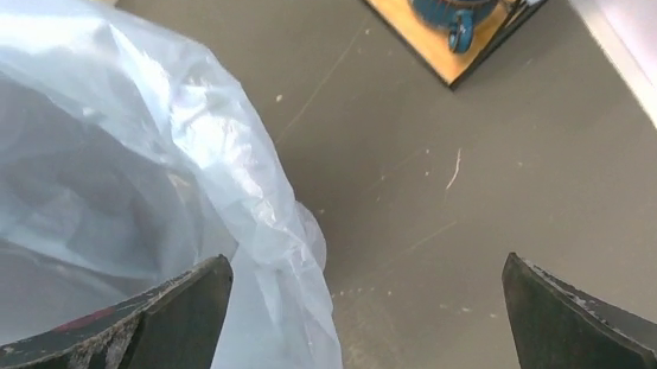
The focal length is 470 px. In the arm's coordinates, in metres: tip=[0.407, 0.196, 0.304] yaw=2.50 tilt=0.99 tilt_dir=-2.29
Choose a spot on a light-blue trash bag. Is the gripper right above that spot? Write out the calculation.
Light-blue trash bag: pixel (150, 132)
Going straight down, the gripper lands at: (333, 260)
Offset right in the picture ≈ -0.081 m
Offset up in the picture ≈ 0.050 m
Picture right, in the arm's axes = (cos(yaw), sin(yaw)) = (cos(2.50), sin(2.50)) = (-0.801, 0.598)
Picture up, in the arm's axes = (-sin(yaw), cos(yaw)) = (-0.598, -0.801)
Move = offset right × picture right + offset up × picture up = -0.081 × (-0.801, 0.598) + 0.050 × (-0.598, -0.801) = (0.035, -0.088) m
Target = tip + move = (0.407, 0.196) + (0.035, -0.088) = (0.442, 0.108) m
Distance to move = √(0.035² + (-0.088)²) = 0.095 m
Lined up (within 0.02 m)? 0.095 ≥ 0.02, so no
